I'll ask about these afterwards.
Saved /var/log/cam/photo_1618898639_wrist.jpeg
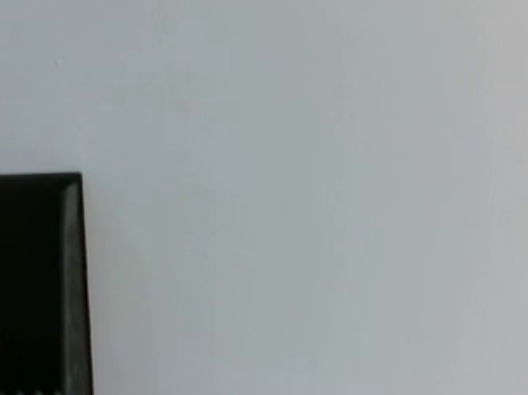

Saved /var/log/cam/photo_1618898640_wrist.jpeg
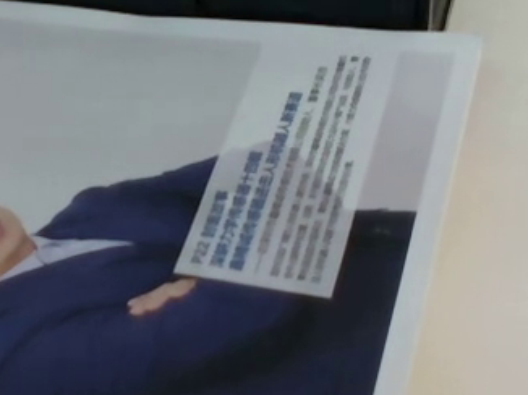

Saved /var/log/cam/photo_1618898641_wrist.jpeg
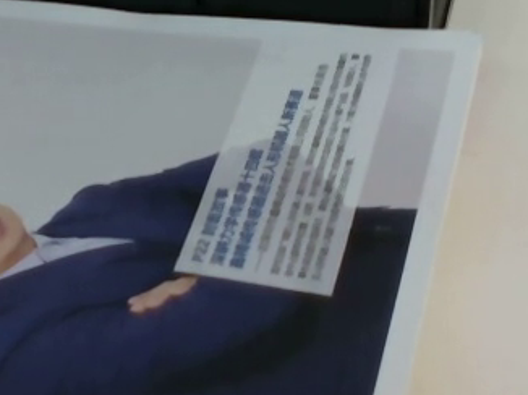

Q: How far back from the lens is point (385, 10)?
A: 368 millimeters
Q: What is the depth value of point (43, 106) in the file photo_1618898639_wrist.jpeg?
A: 553 millimeters
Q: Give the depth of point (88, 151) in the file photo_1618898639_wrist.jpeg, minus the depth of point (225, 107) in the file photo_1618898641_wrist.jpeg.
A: 203 millimeters
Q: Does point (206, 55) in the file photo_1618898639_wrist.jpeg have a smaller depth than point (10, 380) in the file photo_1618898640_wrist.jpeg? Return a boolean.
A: false
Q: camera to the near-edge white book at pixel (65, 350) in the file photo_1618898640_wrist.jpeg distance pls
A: 293 millimeters
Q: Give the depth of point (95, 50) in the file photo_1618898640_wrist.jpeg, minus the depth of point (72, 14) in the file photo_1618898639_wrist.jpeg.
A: -157 millimeters
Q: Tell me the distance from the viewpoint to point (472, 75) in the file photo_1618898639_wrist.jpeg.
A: 562 millimeters
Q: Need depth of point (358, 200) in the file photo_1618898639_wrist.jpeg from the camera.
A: 573 millimeters
